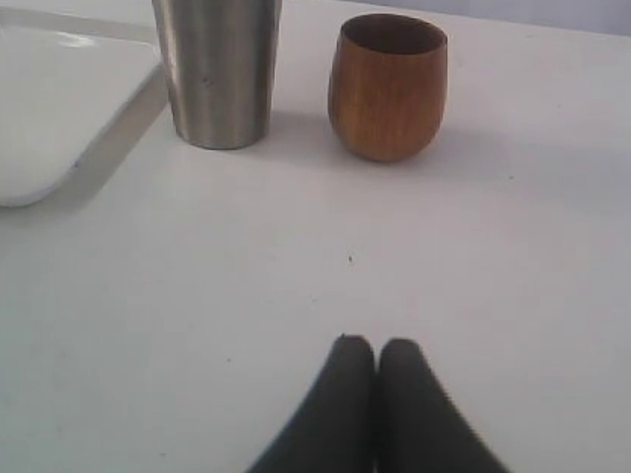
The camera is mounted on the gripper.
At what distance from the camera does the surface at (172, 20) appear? The surface at (172, 20) sits about 0.432 metres away.
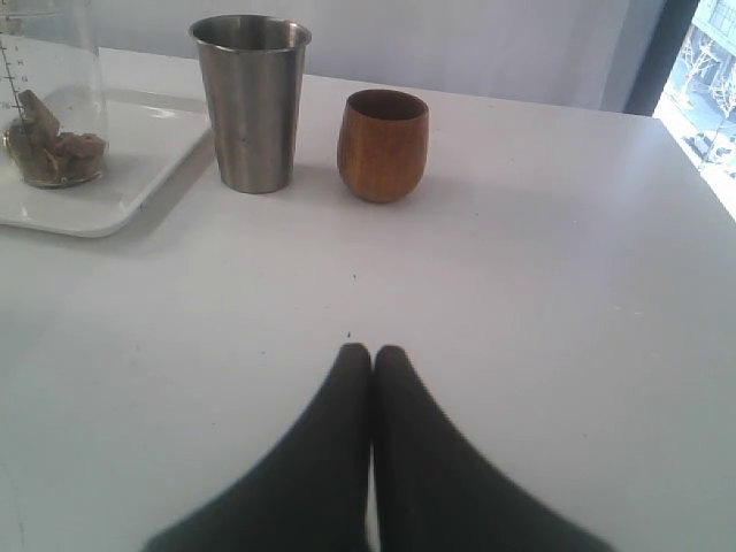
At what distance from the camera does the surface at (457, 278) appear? The surface at (457, 278) sits about 0.414 metres away.
